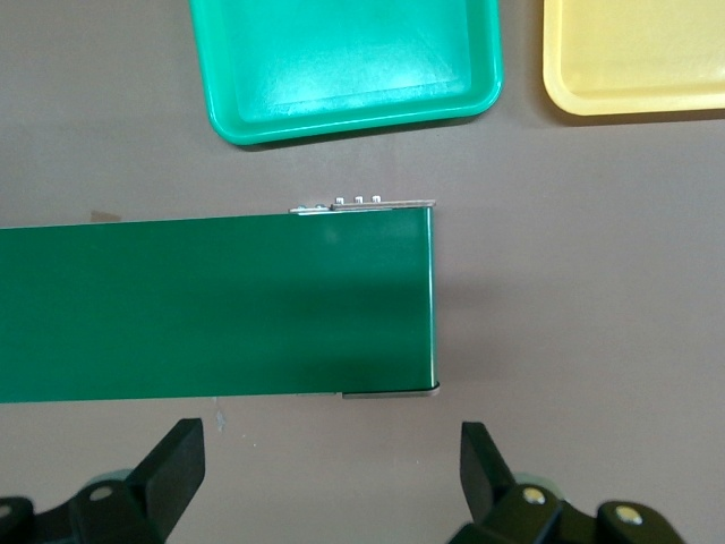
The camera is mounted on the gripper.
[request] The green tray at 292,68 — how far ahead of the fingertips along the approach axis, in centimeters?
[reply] 25.3
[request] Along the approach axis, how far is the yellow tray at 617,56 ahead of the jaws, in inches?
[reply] 9.4
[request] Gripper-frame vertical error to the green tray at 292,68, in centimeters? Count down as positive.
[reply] -21.5
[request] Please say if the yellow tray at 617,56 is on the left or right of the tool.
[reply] right
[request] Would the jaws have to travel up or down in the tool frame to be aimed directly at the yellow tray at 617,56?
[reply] up
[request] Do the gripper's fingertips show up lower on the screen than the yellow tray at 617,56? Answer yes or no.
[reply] Yes.
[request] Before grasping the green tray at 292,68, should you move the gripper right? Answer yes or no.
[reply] No.
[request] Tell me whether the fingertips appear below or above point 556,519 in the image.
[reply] Above.
